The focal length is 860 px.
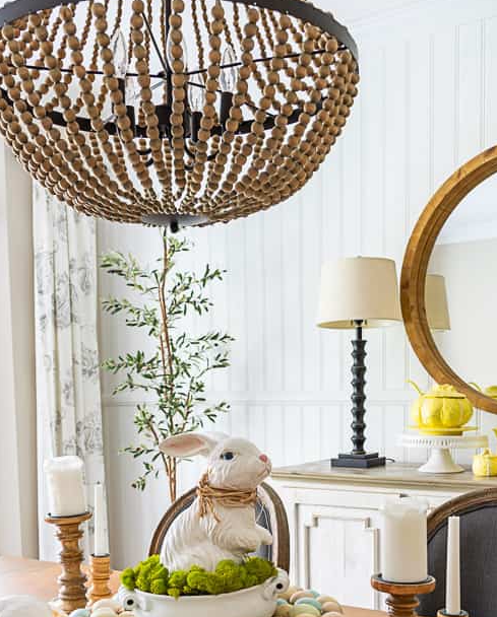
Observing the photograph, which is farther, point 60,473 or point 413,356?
point 413,356

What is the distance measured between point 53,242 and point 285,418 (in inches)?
53.5

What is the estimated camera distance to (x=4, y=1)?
3196 millimetres

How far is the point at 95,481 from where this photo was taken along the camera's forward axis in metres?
4.10

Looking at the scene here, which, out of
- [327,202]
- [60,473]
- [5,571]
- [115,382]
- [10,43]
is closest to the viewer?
[10,43]

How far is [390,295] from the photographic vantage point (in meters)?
3.09

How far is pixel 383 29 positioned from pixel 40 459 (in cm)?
239

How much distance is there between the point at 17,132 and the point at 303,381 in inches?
100

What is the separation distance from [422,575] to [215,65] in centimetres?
77

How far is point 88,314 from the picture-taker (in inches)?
164

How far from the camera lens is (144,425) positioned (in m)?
3.76

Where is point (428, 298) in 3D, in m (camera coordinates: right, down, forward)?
(0.69, -0.04, 3.27)

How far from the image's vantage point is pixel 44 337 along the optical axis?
393cm

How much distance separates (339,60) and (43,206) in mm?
2940

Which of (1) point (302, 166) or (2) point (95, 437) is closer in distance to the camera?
(1) point (302, 166)

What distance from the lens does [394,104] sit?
344 cm

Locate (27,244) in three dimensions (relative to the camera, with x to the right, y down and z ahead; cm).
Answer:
(-102, -30, 401)

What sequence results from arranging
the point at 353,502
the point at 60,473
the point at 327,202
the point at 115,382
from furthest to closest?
the point at 115,382
the point at 327,202
the point at 353,502
the point at 60,473

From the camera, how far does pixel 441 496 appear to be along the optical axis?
2688 millimetres

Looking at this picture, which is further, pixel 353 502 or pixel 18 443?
pixel 18 443

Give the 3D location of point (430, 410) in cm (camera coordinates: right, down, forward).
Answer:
(63, 35, 295)

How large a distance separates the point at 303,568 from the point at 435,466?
58 cm

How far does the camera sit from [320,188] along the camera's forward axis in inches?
143
